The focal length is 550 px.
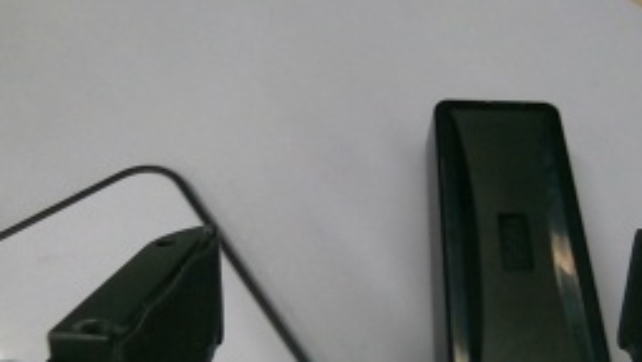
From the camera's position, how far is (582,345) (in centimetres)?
15.6

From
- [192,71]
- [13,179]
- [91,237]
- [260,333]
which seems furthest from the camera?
[192,71]

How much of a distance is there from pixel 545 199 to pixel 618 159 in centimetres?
6.8

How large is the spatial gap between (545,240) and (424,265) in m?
0.047

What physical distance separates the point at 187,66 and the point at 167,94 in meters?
0.019

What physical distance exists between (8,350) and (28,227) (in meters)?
0.049

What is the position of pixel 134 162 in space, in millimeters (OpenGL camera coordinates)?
(-78, 8, -240)

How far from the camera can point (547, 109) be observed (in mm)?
205

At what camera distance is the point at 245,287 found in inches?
7.87

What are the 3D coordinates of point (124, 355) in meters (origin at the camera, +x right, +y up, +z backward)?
(-0.023, -0.021, -0.065)

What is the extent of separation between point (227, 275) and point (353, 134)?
0.273 feet

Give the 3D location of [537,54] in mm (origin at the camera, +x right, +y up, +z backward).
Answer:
(106, 62, -264)

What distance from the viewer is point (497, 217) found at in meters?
0.181

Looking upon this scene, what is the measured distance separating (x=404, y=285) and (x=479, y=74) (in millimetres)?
116

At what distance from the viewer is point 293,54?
272 mm

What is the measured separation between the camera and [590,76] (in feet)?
0.834

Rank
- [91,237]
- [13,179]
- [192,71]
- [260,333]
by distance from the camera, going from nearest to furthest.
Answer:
[260,333], [91,237], [13,179], [192,71]

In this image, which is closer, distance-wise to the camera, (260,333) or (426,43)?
(260,333)

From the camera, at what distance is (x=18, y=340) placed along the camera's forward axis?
0.639 ft

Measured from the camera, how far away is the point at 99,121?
25.4 cm

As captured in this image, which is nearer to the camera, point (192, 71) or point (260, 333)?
point (260, 333)

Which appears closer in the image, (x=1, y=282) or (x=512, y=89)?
(x=1, y=282)

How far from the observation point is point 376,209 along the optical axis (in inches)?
8.65
